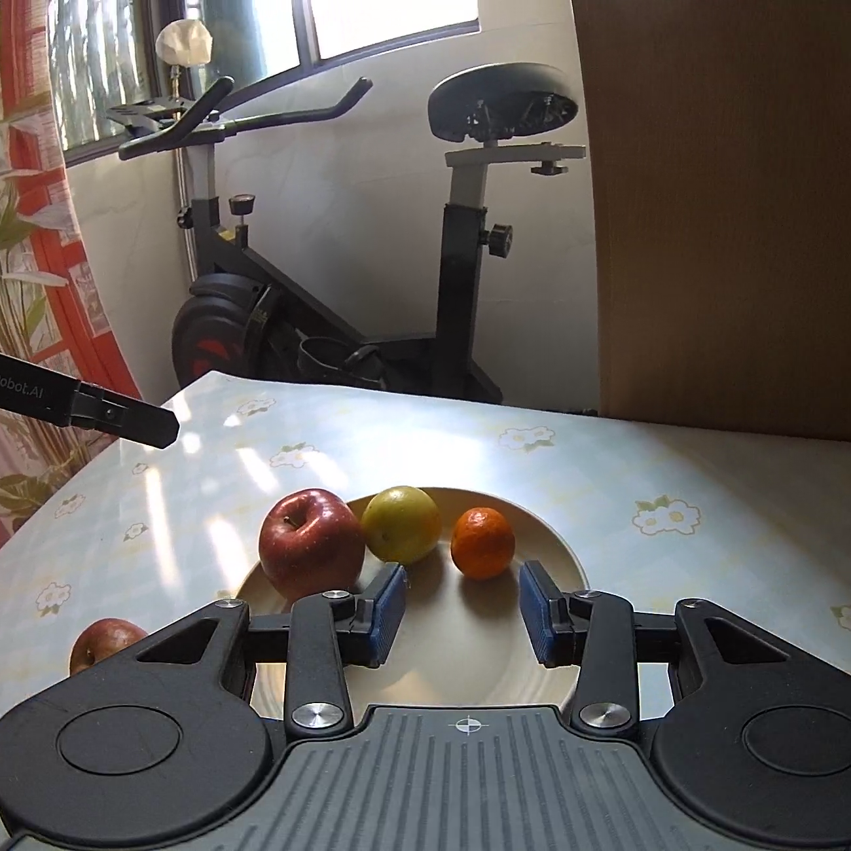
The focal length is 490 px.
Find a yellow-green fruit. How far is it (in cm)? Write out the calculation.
Pixel: (402, 524)
Endpoints: (391, 488), (413, 563)
Apparent size = √((413 − 391)² + (563 − 488)²) = 78 px
Actual size ≈ 4.6 cm
Distance from the camera = focal length × actual size / apparent size = 490 × 4.6 / 78 = 28.9 cm
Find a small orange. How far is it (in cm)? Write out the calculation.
Pixel: (484, 544)
Endpoints: (482, 507), (482, 580)
Apparent size = 580 − 507 = 73 px
Actual size ≈ 4.1 cm
Distance from the camera = focal length × actual size / apparent size = 490 × 4.1 / 73 = 27.5 cm
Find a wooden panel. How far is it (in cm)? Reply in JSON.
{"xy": [767, 217], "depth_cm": 28.4}
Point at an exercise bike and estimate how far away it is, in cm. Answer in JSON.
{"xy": [460, 289], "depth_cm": 76.4}
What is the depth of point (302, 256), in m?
1.15
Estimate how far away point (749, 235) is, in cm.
29.9
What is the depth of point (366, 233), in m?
1.06
